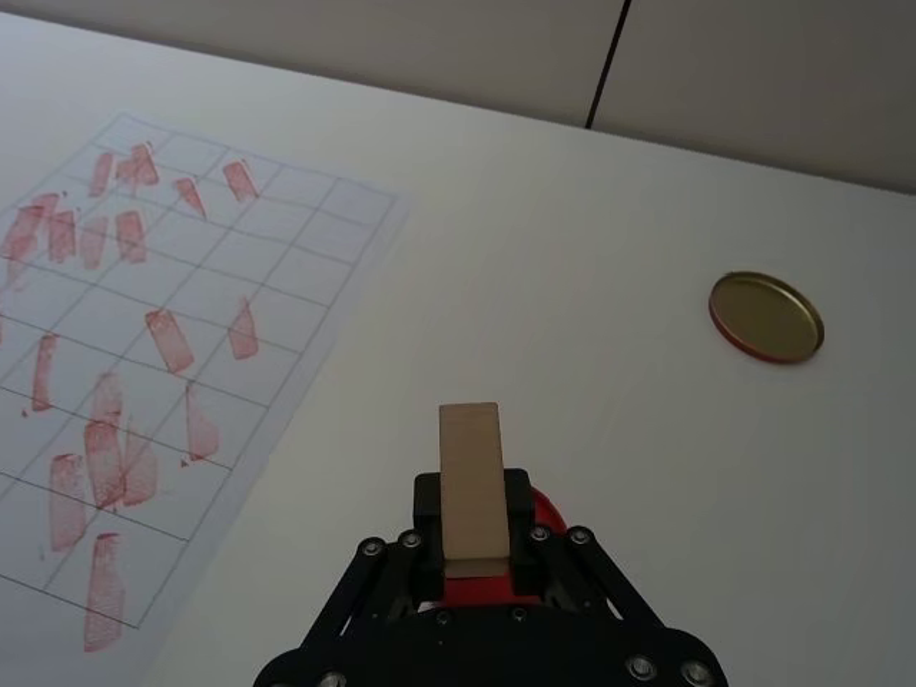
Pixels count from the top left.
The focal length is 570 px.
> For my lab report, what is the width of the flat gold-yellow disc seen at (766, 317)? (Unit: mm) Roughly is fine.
66
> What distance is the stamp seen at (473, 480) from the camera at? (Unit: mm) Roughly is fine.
158
